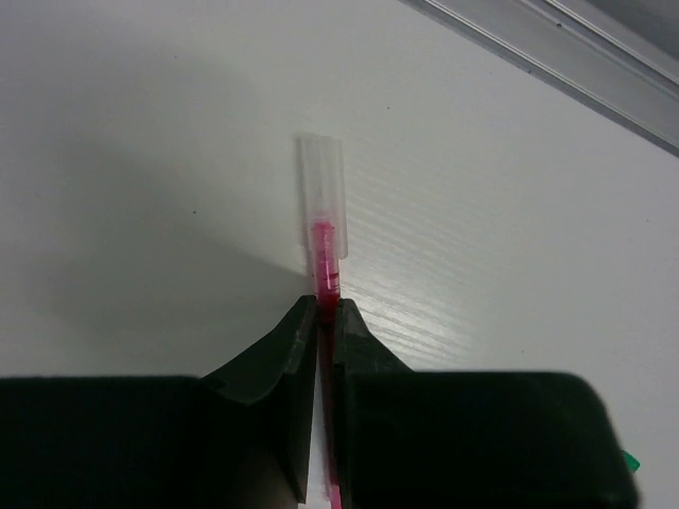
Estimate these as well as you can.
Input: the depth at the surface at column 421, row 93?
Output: The depth is 0.159 m.
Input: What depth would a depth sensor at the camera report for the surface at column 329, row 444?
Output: That's 0.158 m.
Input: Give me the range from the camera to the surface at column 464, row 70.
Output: I'd estimate 0.163 m.
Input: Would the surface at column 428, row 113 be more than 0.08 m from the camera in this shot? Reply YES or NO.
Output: YES
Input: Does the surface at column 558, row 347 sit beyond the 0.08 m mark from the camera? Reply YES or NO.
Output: YES
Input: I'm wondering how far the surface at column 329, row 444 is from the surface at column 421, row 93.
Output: The distance is about 0.140 m.
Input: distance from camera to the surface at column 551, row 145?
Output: Depth: 0.175 m.
